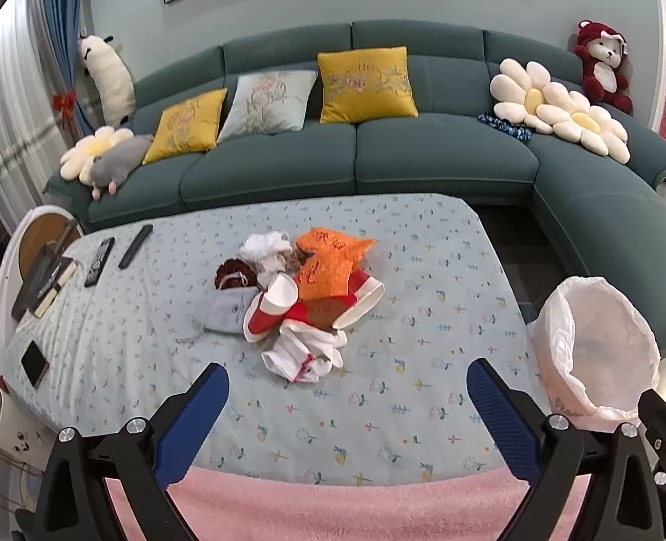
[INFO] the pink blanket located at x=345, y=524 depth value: 19.3 cm
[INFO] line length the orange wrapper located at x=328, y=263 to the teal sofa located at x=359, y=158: 71.9 cm
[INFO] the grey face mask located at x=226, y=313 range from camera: 42.4 cm
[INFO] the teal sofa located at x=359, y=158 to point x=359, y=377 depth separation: 61.5 cm
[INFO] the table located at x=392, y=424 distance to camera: 29.6 cm
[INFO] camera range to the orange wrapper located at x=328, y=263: 35.7 cm
